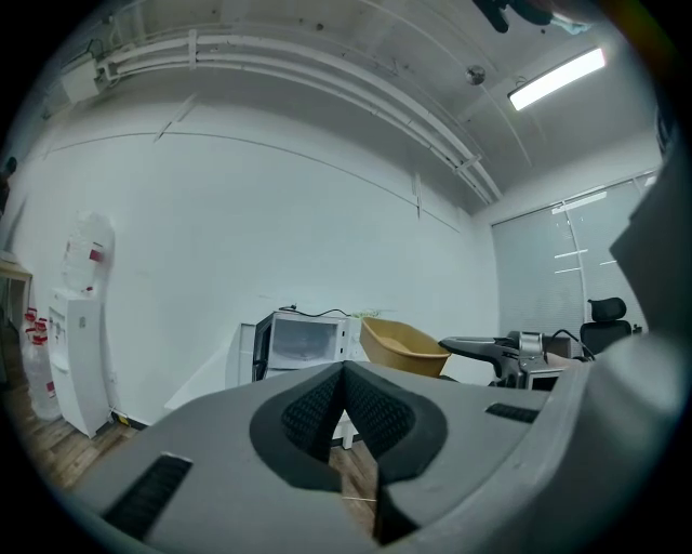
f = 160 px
Point to the microwave. (Use "can't see it" if it's out of view.)
Answer:
column 303, row 340
Is pixel column 423, row 327 set back farther from the camera than pixel column 279, row 371? Yes or no?
Answer:
yes
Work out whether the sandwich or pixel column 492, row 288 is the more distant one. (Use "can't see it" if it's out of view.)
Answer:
can't see it
